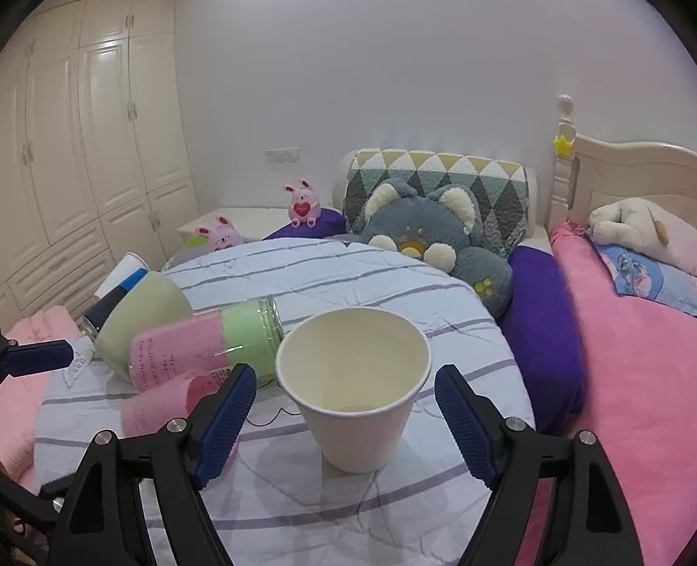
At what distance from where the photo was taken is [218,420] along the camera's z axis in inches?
2.91

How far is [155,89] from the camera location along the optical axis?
1241mm

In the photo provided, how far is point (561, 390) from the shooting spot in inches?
13.38

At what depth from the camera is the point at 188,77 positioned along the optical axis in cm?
127.1

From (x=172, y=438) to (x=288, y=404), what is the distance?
142 millimetres

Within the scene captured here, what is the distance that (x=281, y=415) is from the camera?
186 mm

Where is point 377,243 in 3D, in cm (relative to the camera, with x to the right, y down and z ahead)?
(8.8, -11.8, 84.0)

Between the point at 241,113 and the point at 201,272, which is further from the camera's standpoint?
the point at 241,113

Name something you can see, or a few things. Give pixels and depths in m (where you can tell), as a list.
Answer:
- paper cup [353,388]: 0.165 m
- striped quilt [349,266]: 0.372 m
- pink blanket [632,371]

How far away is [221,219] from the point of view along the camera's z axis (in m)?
0.650

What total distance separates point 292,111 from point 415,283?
1.218 metres

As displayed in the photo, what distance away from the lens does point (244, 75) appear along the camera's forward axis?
112.7 cm

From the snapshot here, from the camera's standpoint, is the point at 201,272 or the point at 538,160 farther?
the point at 538,160

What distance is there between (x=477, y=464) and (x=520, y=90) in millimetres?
1115

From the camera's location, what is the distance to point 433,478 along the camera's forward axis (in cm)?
13.6

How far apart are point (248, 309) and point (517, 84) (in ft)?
3.587

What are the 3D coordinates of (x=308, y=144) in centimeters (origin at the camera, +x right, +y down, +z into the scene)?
(-18.8, -66.0, 121.6)

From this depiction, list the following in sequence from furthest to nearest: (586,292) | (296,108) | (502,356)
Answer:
(296,108)
(586,292)
(502,356)
